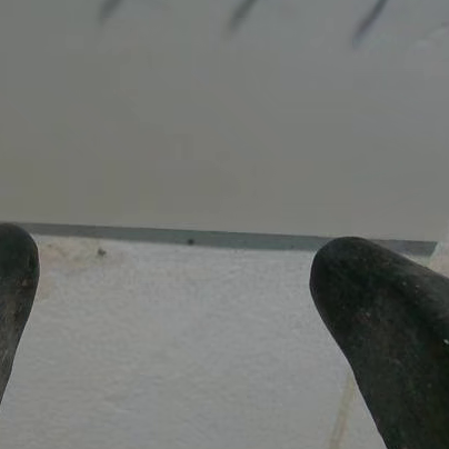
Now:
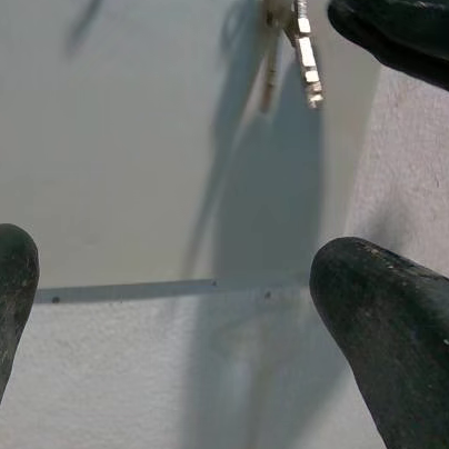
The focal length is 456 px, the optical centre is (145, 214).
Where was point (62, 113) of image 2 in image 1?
[217, 82]
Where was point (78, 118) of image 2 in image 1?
[229, 86]
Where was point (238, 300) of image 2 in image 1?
hidden
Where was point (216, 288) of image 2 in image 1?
hidden
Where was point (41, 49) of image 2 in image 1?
[208, 28]
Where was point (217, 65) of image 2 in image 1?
[351, 45]
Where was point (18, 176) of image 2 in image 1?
[176, 132]
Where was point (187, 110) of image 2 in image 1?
[321, 84]
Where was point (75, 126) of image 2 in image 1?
[226, 92]
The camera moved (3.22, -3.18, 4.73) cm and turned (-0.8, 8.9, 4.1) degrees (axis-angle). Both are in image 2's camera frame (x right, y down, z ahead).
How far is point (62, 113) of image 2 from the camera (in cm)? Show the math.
In image 1: (217, 82)
Lens distortion: small
With the camera's turn undone = (217, 82) rotated by (0.8, -8.9, -4.1) degrees = (136, 74)
Parallax in x = 136 - 62 = 74 px
Pixels from centre = 136 - 145 = -9 px
Depth = (focal length * move right - pixels from centre * move ahead) / parallax = (456 * 3.22 - (-9) * 4.73) / 74 = (1468.32 - (-42.57)) / 74 = 1510.89 / 74 = 20.4 cm
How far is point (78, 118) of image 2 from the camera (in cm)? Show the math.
In image 1: (229, 86)
Lens distortion: small
With the camera's turn undone = (229, 86) rotated by (0.8, -8.9, -4.1) degrees = (148, 78)
Parallax in x = 148 - 78 = 70 px
Pixels from centre = 148 - 145 = 3 px
Depth = (focal length * move right - pixels from centre * move ahead) / parallax = (456 * 3.22 - 3 * 4.73) / 70 = (1468.32 - 14.19) / 70 = 1454.13 / 70 = 20.8 cm
